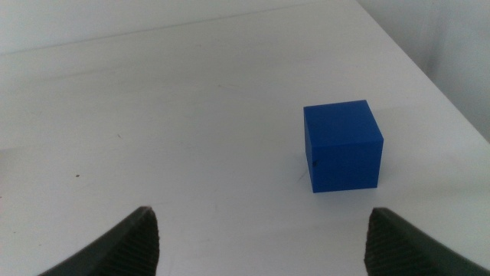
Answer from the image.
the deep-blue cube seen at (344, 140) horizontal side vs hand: right
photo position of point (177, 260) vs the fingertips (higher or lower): lower
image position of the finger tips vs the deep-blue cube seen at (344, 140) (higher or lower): lower
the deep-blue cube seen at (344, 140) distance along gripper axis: 13cm
